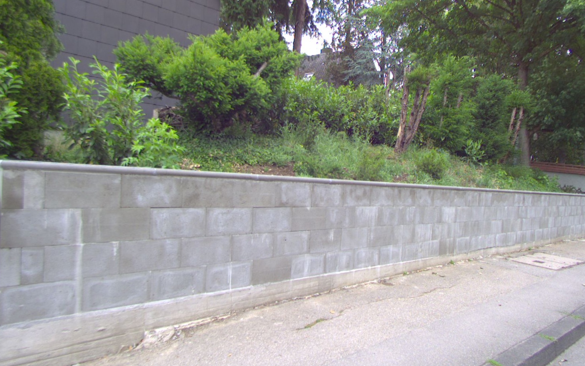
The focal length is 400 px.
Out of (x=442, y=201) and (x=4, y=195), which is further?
(x=442, y=201)

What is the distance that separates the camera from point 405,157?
30.9 ft

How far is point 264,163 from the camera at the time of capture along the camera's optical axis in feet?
20.6

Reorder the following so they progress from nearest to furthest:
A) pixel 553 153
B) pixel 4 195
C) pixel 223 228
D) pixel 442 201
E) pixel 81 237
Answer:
pixel 4 195
pixel 81 237
pixel 223 228
pixel 442 201
pixel 553 153

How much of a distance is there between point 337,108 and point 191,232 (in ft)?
22.4

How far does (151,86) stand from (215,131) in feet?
3.74

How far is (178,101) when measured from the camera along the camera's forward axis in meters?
6.51

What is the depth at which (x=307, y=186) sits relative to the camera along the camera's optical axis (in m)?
4.32

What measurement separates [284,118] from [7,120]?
566 cm

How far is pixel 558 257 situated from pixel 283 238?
19.9ft

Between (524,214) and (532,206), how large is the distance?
358 mm

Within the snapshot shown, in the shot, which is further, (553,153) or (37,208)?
(553,153)

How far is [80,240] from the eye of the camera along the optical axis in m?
2.98

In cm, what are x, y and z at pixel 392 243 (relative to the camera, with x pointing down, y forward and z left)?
(79, 531, -136)

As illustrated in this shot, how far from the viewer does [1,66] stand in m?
4.17

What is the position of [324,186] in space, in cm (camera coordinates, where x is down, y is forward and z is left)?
(4, 448, -37)

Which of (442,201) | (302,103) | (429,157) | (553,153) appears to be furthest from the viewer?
(553,153)

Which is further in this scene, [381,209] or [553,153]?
[553,153]

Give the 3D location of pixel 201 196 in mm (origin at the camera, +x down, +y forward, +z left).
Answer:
(118, 3547, 806)

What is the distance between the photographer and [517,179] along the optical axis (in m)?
11.6

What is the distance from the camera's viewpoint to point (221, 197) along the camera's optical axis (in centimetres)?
367

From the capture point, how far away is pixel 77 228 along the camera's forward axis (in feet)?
9.68

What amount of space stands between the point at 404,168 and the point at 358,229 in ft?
14.5
